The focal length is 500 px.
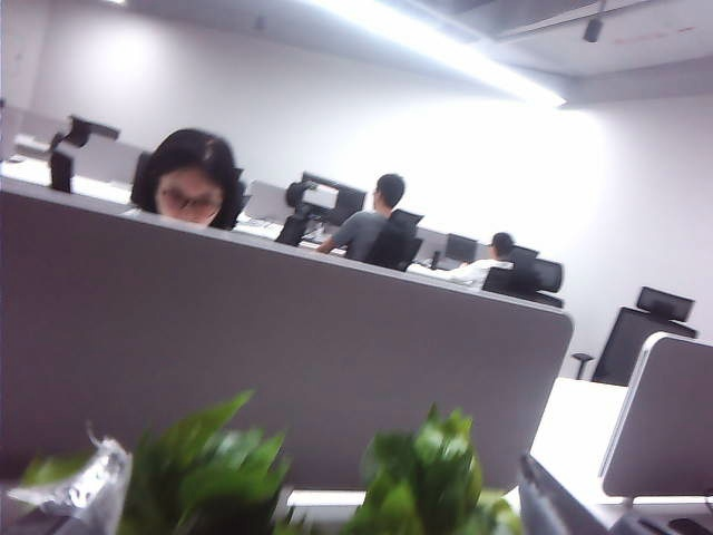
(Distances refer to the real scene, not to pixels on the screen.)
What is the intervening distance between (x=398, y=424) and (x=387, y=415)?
0.024 metres

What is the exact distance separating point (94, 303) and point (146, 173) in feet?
2.367

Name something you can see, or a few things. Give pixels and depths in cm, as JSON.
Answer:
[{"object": "plant", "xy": [423, 480], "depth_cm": 37.9}]

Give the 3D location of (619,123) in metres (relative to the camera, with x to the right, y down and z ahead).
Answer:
(2.256, -1.295, 4.519)

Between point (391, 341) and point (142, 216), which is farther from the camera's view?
point (391, 341)

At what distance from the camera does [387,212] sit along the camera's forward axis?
10.613 ft

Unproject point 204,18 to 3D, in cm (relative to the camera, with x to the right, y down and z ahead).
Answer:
(-157.8, -244.8, 496.9)

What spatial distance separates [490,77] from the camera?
16.254 ft

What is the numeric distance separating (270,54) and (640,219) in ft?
12.108

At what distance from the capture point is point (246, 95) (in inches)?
196.34

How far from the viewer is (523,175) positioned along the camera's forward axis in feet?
16.700

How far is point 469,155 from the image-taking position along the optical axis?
5.063 metres

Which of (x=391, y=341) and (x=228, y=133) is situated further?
(x=228, y=133)

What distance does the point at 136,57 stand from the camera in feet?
16.388

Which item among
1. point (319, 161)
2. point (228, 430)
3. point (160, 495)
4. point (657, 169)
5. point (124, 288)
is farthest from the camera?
point (319, 161)

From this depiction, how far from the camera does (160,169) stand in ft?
3.747

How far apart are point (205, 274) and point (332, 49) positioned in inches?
193.10

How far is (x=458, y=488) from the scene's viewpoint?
1.198 ft
